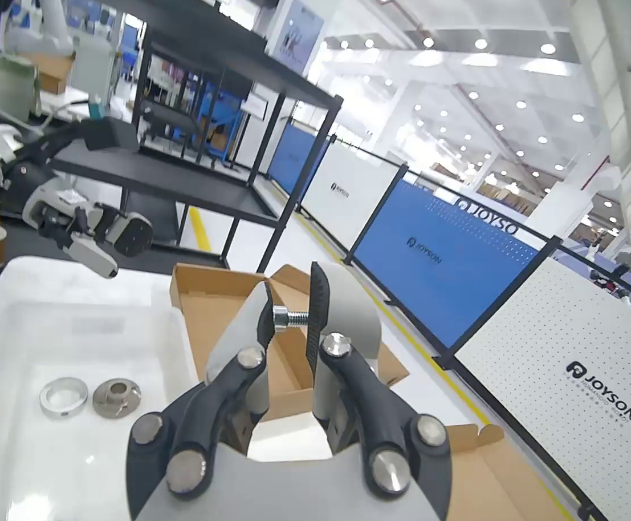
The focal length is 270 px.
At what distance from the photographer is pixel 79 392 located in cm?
30.5

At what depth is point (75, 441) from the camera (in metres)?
0.268

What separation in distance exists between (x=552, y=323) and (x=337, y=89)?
4.803 meters

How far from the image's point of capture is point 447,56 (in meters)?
4.074

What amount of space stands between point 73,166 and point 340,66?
17.709ft

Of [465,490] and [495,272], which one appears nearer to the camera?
[465,490]

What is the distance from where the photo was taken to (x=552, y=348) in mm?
1487

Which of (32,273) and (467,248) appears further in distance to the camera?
(467,248)

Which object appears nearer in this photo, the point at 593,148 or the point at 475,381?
the point at 475,381

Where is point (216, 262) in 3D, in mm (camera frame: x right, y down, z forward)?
(-360, 15, 977)

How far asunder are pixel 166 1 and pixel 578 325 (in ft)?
6.760

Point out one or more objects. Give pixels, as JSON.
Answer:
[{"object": "small silver bolt", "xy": [288, 315]}]

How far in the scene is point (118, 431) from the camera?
29.7 cm

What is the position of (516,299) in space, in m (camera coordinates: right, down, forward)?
(1.231, 0.244, 1.688)

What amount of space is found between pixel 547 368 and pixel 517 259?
648 millimetres

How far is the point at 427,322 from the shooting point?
2.106 meters

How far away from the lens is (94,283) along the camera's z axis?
46.8 cm

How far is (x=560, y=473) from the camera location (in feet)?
4.359
